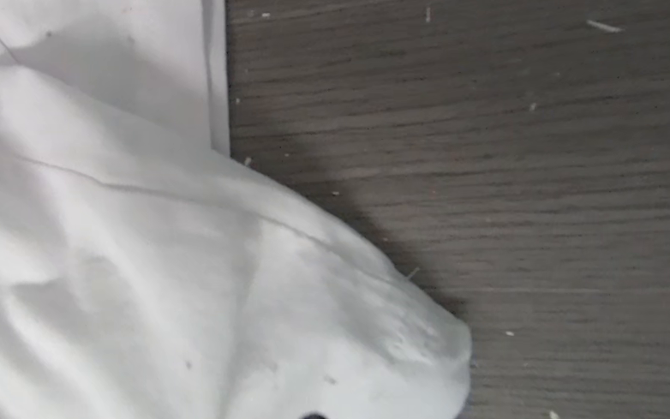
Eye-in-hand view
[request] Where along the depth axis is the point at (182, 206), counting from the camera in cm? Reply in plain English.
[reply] The estimated depth of the point at (182, 206) from the camera is 16.1 cm.
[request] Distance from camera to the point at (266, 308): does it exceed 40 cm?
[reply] No.
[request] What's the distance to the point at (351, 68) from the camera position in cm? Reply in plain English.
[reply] Measured from the camera, the point at (351, 68) is 16.9 cm away.
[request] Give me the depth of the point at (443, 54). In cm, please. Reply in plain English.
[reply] The image puts the point at (443, 54) at a depth of 16.8 cm.
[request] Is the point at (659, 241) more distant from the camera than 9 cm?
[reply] Yes.
